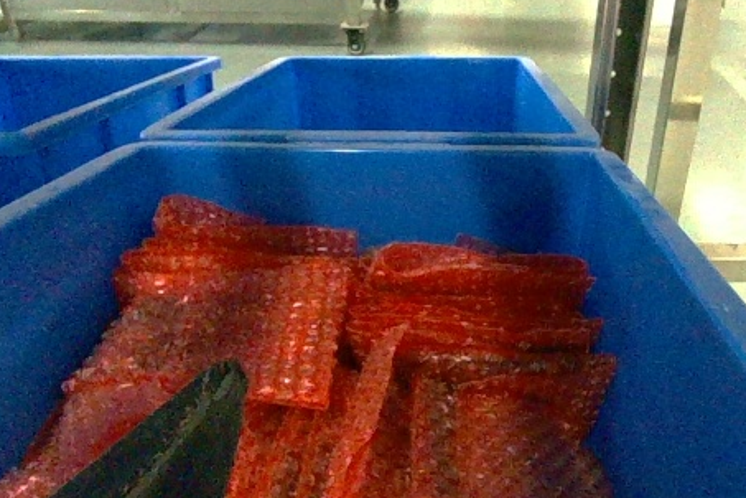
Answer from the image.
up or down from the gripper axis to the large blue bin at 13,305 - down
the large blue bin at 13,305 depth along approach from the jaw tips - 185 mm
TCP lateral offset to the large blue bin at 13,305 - 226 mm left
